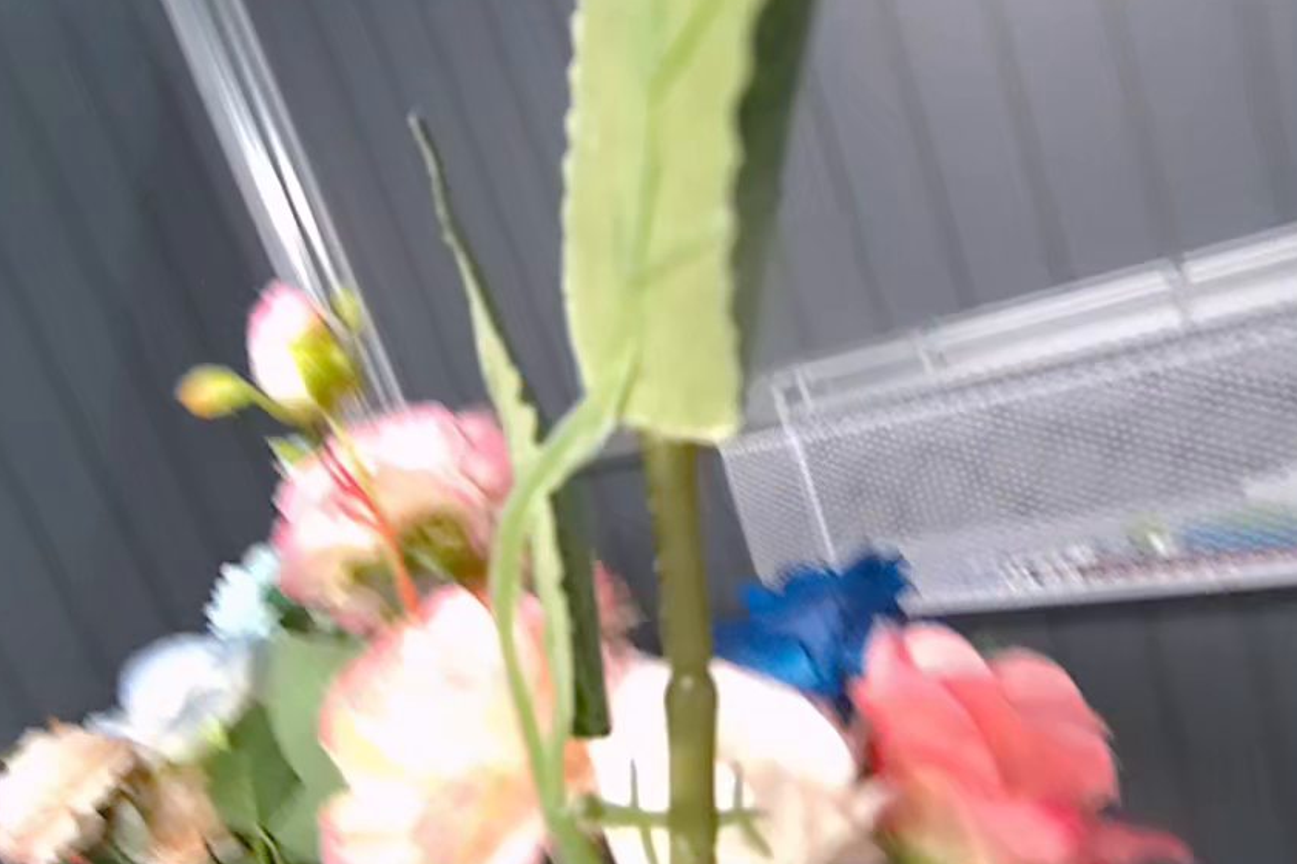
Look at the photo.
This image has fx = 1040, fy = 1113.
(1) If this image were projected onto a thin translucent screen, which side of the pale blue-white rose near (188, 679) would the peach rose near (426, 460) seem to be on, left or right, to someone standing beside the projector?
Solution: right
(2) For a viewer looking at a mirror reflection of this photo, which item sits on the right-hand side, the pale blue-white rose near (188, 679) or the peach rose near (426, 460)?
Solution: the pale blue-white rose
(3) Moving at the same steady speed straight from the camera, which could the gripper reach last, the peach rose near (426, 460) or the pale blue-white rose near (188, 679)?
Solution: the pale blue-white rose
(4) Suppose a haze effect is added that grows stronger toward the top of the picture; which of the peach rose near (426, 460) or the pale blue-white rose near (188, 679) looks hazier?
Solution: the peach rose
